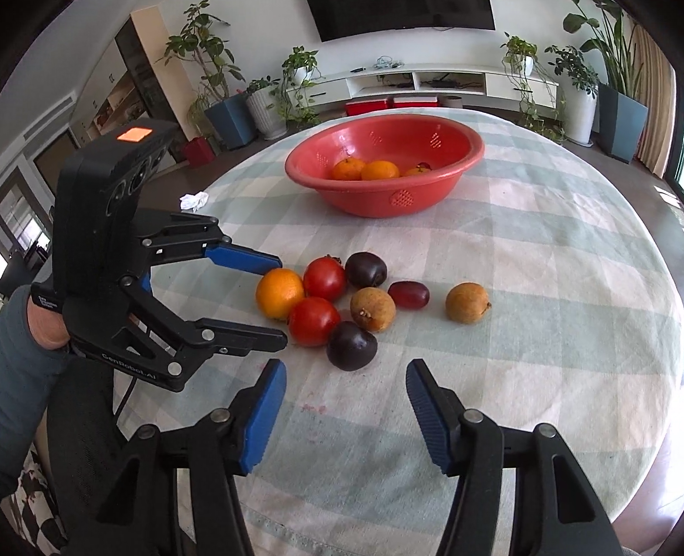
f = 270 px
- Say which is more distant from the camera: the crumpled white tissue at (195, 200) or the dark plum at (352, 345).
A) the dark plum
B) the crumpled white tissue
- B
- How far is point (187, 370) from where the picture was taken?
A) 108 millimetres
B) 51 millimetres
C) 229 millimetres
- A
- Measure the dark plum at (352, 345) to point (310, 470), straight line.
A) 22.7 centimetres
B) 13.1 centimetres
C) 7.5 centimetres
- C
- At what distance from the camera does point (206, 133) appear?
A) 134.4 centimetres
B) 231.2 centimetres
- B
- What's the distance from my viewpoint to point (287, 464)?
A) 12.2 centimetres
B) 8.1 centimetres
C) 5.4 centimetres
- A
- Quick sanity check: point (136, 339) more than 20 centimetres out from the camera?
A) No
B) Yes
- A
